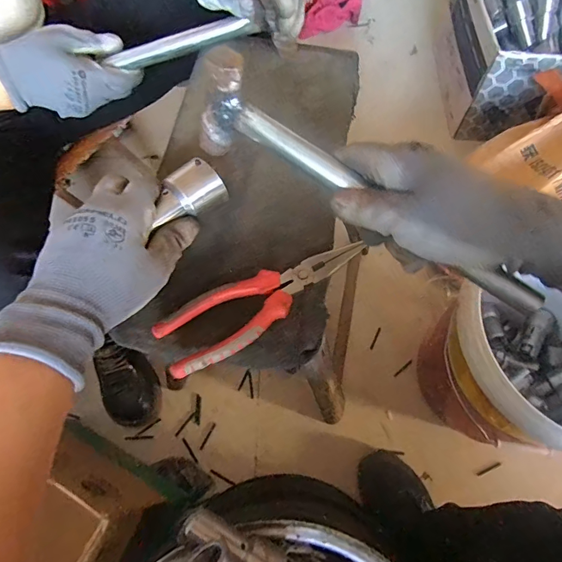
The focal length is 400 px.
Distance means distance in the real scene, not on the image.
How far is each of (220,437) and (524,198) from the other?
0.69 metres

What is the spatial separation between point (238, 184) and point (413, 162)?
0.20 metres

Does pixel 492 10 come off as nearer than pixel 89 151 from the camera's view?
No

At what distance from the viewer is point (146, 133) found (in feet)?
3.23

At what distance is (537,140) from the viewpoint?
0.72 m

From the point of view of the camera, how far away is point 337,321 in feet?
2.37

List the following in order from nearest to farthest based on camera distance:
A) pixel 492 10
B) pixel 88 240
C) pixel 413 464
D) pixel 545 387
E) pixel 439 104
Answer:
pixel 88 240 < pixel 545 387 < pixel 413 464 < pixel 492 10 < pixel 439 104

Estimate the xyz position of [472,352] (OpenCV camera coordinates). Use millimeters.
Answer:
(234, 87, 470)

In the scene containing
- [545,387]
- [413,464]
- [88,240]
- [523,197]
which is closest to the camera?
[523,197]

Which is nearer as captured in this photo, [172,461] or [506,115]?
[172,461]

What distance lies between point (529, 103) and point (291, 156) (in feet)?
2.82

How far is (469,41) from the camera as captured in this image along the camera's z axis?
871mm

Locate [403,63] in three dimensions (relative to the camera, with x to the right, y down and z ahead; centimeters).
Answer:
(34.8, -61.2, 110.0)

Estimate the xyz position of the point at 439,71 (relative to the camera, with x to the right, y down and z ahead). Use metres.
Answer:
(0.434, -0.572, 1.056)

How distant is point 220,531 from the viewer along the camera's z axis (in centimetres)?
38.3

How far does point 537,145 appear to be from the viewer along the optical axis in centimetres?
72.1

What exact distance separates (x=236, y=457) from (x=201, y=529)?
0.39m

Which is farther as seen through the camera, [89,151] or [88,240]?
[89,151]

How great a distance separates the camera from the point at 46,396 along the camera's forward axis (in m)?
0.25

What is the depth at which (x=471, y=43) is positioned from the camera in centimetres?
85.9

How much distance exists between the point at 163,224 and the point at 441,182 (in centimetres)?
21.4

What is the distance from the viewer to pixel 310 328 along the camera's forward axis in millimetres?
360

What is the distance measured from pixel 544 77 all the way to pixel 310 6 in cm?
66.6
